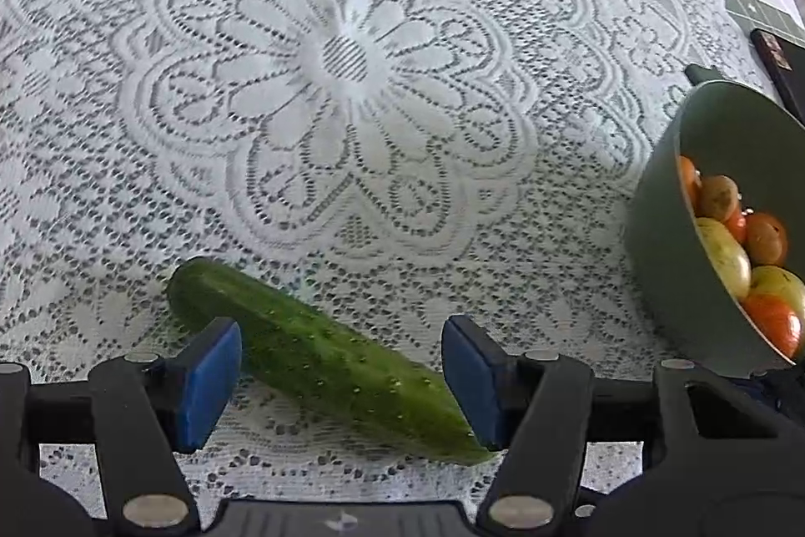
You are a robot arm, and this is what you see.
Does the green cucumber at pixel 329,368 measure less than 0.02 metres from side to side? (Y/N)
N

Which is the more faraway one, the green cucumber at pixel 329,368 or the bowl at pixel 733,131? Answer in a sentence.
Between the green cucumber at pixel 329,368 and the bowl at pixel 733,131, the more distant from the lens is the bowl.

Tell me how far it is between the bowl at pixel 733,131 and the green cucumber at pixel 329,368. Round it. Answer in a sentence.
The distance from the bowl at pixel 733,131 to the green cucumber at pixel 329,368 is 32 centimetres.

